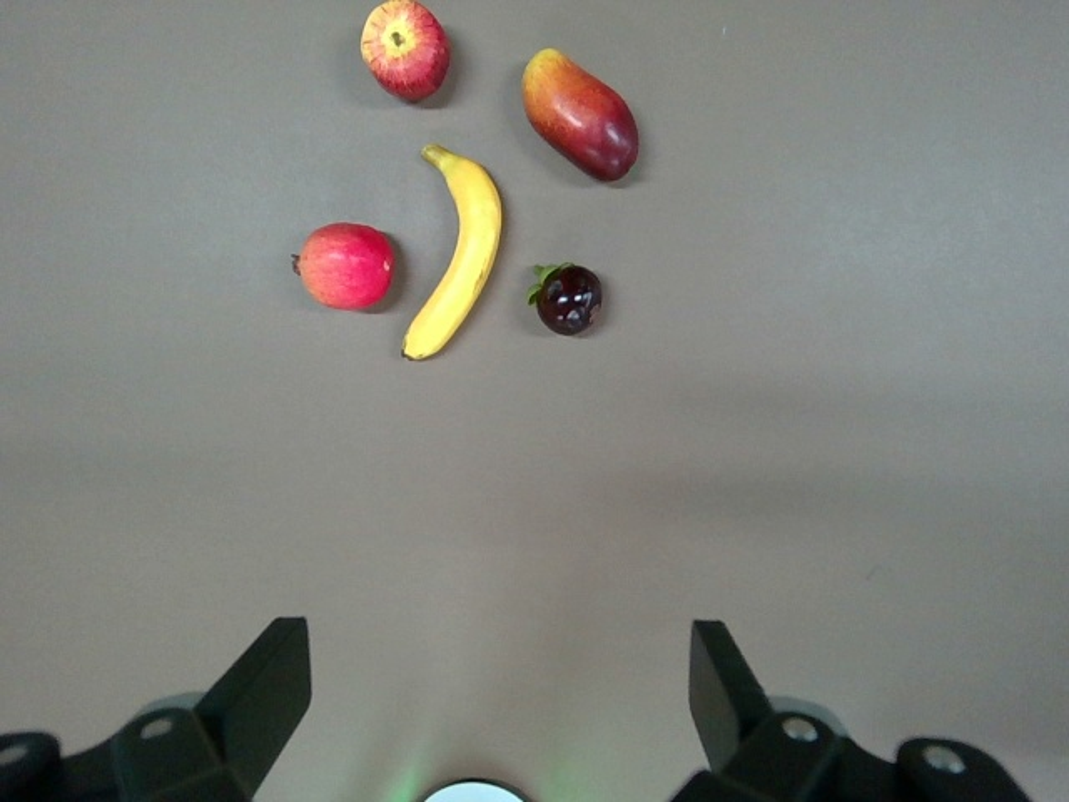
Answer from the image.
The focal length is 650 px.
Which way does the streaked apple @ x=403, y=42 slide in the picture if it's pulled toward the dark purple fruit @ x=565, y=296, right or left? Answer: right
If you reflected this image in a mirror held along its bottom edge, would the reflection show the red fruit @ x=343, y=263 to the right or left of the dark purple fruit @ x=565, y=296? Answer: left
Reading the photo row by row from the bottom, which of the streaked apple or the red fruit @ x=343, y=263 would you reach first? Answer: the red fruit
